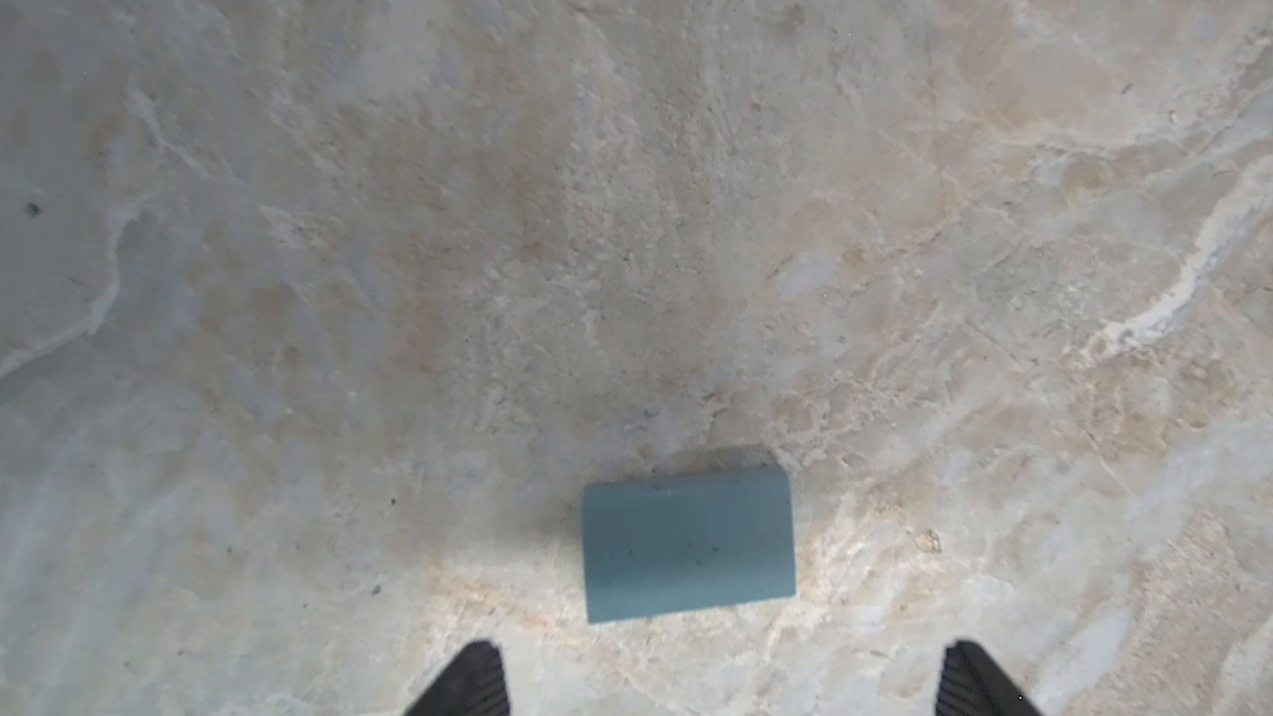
A gripper closing on the blue eraser seen at x=689, y=541 needs an opening of about 1 inch.
